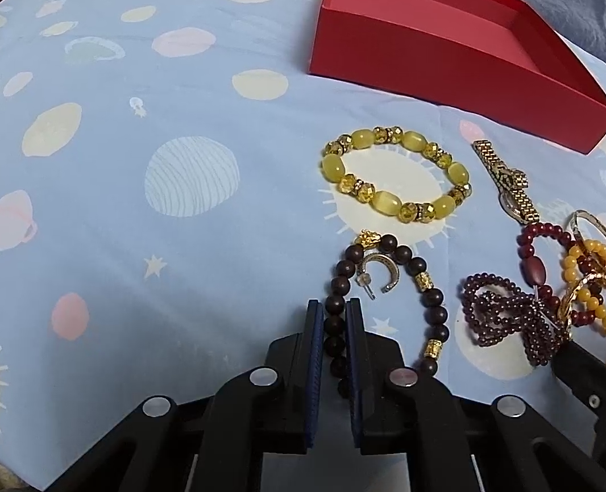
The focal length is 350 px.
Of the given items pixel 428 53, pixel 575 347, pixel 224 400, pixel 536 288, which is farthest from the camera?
pixel 428 53

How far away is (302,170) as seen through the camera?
0.542 ft

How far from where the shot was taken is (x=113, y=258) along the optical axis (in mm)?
131

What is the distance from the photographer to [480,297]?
13.9 centimetres

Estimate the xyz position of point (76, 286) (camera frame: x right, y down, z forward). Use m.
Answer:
(-0.094, 0.018, 0.123)

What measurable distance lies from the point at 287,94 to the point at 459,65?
10.8 cm

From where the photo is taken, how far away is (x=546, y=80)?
168 mm

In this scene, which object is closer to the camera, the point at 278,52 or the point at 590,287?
the point at 590,287

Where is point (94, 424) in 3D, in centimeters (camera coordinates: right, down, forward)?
(-7.7, 6.6, 9.9)

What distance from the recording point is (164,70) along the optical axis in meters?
0.193

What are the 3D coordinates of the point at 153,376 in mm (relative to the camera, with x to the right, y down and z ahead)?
(-54, 47, 112)

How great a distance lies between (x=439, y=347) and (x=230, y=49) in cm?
22.2

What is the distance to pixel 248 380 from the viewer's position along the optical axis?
78 mm

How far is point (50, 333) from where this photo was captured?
11.2cm

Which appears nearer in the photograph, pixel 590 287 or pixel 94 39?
pixel 590 287

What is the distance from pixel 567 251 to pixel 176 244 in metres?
0.207

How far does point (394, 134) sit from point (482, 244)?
77mm

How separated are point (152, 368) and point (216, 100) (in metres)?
0.144

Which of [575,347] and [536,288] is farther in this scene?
[536,288]

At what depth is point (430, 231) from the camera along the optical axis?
157mm

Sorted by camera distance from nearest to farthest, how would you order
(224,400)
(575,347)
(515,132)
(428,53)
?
(224,400) → (575,347) → (428,53) → (515,132)

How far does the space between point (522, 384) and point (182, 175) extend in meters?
0.182

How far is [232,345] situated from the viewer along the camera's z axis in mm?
122
